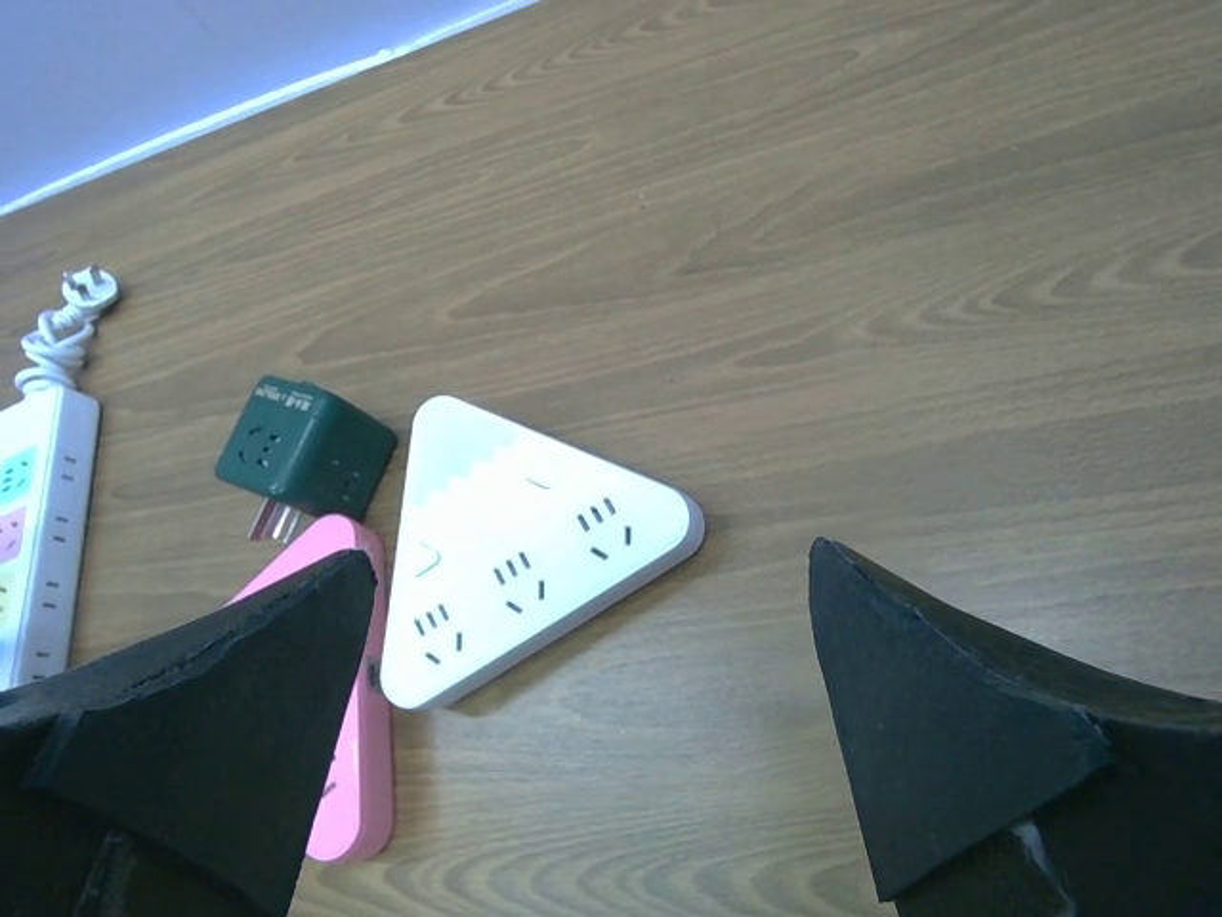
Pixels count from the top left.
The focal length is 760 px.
Input: Explaining to a person looking back at the camera: is the plug at pixel (296, 444) on their left or right relative to the white block at pixel (526, 545)? Return JSON.
Output: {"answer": "right"}
Input: Counting items across the picture from one side, which side, right or left, should you count from for the plug at pixel (296, 444) to be counted after the white block at pixel (526, 545)? Return JSON.
Output: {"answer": "right"}
